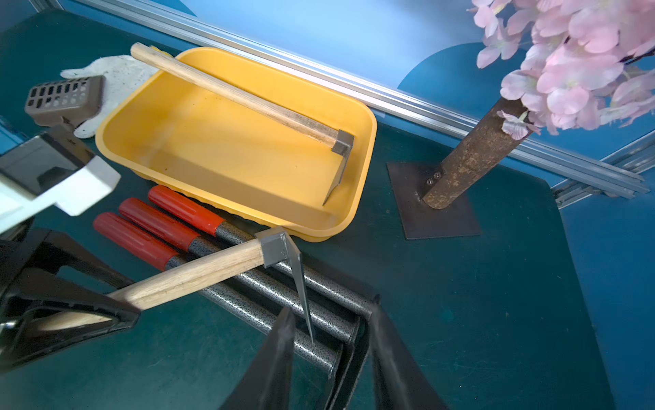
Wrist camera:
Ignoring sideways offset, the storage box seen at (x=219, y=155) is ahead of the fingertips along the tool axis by 0.320 m.
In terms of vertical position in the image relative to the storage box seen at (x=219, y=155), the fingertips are further down.
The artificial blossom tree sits 0.298 m from the gripper's fingertips.
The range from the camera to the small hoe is 0.192 m.
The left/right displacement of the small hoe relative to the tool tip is 0.101 m to the left.
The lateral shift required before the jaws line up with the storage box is 0.193 m to the left.
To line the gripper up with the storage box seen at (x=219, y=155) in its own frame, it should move 0.193 m to the left and 0.031 m down.
